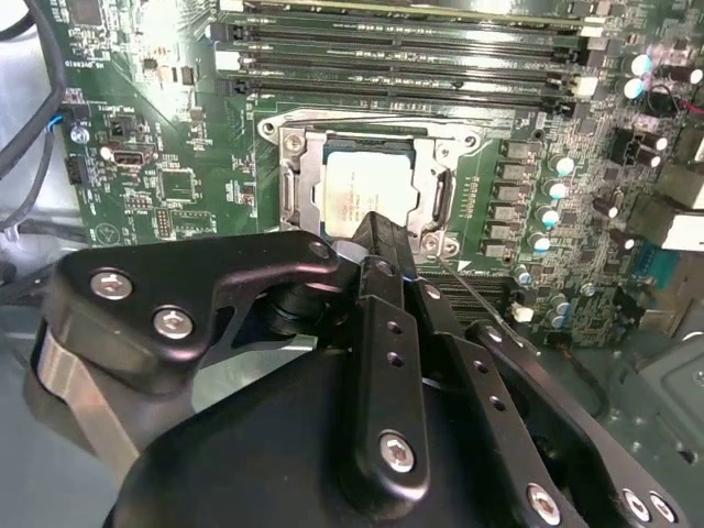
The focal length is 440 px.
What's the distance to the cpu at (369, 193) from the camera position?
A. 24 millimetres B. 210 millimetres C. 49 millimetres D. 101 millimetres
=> B.
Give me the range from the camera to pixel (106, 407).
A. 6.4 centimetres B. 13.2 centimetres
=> A.
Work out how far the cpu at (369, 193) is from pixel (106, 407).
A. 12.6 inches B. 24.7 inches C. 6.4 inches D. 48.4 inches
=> C.
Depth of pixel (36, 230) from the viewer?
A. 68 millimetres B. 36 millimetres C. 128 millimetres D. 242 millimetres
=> D.
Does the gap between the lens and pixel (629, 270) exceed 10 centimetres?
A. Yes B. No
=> A.
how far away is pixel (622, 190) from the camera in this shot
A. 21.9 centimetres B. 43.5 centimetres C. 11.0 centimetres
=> A.
